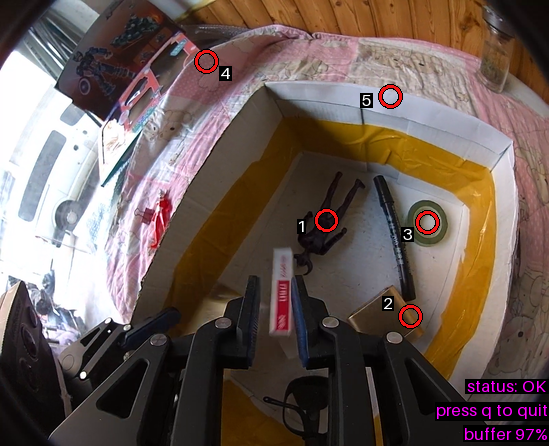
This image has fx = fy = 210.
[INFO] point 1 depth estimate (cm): 21.9
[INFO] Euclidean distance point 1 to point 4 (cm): 44.9
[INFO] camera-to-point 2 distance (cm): 12.7
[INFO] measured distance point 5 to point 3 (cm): 13.2
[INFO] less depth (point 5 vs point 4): point 5
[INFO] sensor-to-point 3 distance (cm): 17.4
